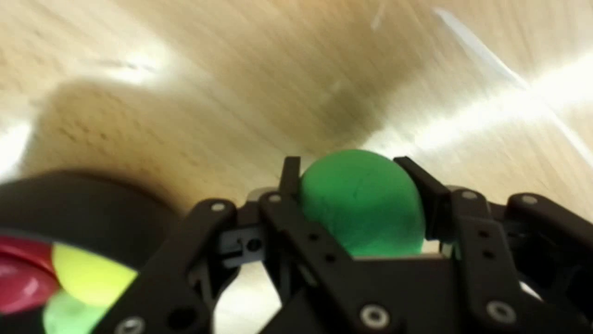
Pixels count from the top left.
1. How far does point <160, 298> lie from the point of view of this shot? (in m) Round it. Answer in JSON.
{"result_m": 0.08}
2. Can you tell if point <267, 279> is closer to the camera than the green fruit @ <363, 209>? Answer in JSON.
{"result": false}
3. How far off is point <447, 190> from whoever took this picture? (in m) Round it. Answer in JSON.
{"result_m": 0.13}
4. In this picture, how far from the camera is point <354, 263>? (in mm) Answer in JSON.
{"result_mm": 81}
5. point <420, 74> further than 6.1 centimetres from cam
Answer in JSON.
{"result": true}
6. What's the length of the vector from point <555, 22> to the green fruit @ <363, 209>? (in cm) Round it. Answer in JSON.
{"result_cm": 11}
